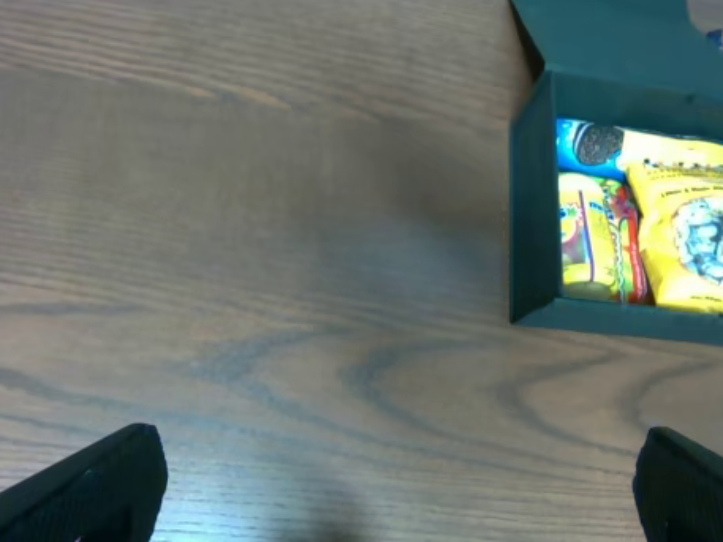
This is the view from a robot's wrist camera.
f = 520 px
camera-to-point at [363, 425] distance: 36.1 cm
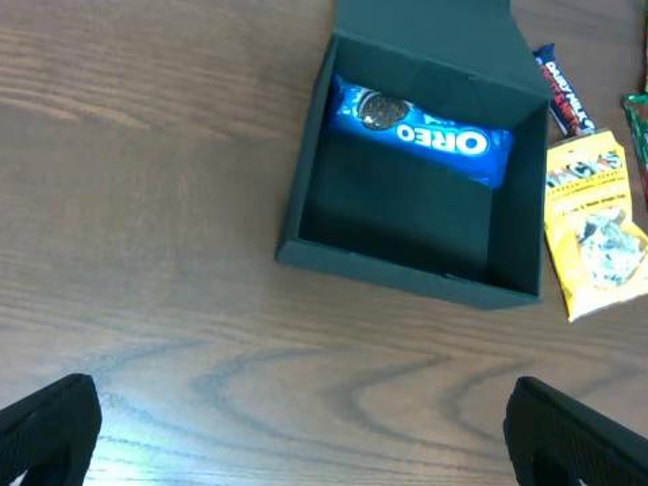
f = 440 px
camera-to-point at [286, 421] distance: 35.2 cm
